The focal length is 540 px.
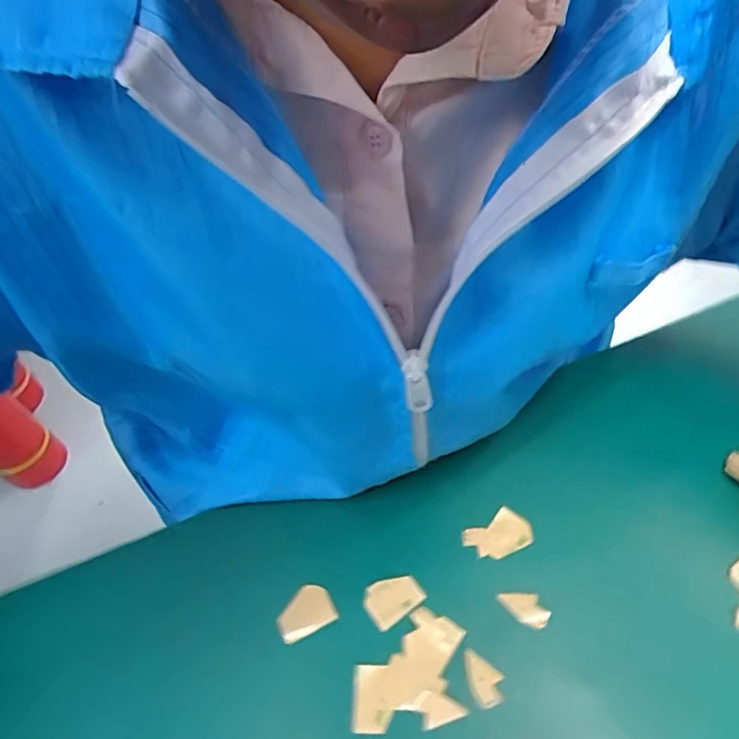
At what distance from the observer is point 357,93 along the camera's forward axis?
18.6 cm

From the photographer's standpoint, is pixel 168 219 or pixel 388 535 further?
pixel 388 535

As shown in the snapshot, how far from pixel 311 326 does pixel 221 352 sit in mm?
53

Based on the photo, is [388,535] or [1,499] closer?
[388,535]

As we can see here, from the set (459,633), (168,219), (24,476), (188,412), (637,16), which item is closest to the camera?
(637,16)

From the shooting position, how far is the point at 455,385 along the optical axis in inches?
9.48

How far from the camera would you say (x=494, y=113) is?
219 millimetres

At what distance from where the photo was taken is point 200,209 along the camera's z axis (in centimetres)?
20.5

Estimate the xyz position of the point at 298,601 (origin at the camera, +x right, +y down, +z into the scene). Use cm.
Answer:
(-4.0, 13.0, 30.1)

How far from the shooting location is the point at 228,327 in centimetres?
24.5

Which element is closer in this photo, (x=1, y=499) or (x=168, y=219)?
(x=168, y=219)

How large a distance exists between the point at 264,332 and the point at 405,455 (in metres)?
0.10

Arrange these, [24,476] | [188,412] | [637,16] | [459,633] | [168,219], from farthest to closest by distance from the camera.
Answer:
[24,476] > [188,412] > [459,633] > [168,219] > [637,16]

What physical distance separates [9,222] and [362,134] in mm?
141

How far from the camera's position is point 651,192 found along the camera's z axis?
0.24 meters

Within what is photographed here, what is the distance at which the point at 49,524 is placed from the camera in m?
1.16

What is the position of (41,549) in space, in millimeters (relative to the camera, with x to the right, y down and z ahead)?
(-701, 385, 1154)

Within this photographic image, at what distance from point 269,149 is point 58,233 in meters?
0.11

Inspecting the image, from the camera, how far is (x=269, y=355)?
254 millimetres

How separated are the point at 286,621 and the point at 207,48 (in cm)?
27.0

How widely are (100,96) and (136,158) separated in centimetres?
2.1

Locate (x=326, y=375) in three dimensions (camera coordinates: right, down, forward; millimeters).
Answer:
(-20, 3, 254)

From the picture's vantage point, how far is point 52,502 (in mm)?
1157
